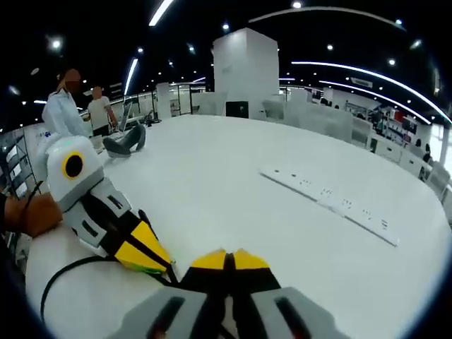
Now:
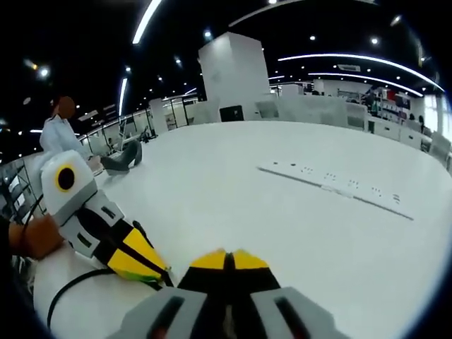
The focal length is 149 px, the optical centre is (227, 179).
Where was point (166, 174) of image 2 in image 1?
[168, 164]
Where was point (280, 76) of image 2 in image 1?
[291, 79]
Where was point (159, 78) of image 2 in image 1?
[170, 63]
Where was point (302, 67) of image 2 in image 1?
[314, 73]
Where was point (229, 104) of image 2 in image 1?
[236, 99]
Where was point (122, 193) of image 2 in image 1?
[123, 178]
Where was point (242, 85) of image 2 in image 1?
[252, 82]
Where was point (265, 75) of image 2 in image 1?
[277, 75]
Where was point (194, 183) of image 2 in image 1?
[197, 179]
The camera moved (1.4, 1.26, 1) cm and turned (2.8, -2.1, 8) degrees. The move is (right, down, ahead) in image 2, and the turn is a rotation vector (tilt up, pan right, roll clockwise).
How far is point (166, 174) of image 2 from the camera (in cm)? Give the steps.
Same point in image 1: (168, 164)
Lens distortion: small
Corrected for the turn = (168, 164) rotated by (-2.8, 2.1, -8) degrees = (173, 179)
Disparity in x = 173 − 166 = 7 px, too small to triangulate
Depth by eye ≈ 32.7 cm
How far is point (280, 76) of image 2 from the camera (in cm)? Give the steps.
Same point in image 1: (291, 79)
Lens distortion: too large to triangulate
Depth by eye ≈ 446.1 cm
